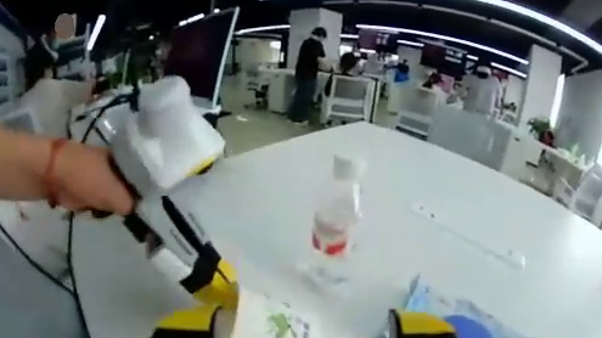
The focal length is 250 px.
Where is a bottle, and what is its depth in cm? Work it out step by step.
Position in the image: (337, 214)
Opposite edges: (314, 217), (355, 225)
Apparent size = sqrt((355 - 314)**2 + (225 - 217)**2) = 42 px
True size ~ 4.6 cm
Distance = focal length * true size / apparent size = 250 * 4.6 / 42 = 27.4 cm
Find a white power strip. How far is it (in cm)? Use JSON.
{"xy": [511, 257], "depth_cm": 37.8}
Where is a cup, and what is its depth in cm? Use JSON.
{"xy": [268, 332], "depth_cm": 17.2}
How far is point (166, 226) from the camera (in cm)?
16.8
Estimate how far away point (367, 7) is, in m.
4.411
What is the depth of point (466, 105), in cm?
212.7
